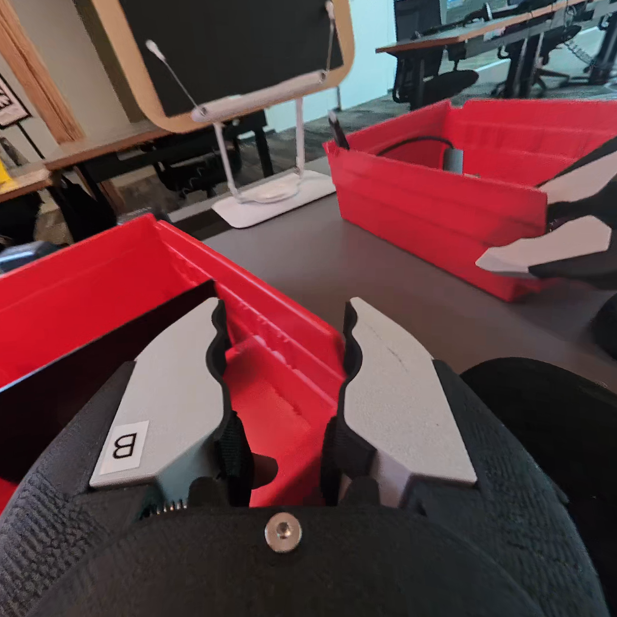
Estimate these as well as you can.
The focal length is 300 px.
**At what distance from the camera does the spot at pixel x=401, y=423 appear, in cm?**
7.2cm.

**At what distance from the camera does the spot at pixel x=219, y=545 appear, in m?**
0.045m.

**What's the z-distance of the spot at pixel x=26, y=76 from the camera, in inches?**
70.6in.

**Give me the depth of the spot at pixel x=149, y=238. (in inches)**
12.5in.

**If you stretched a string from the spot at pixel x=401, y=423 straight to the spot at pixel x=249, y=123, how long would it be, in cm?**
189.9cm.

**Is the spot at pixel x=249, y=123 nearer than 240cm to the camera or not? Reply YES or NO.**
YES.

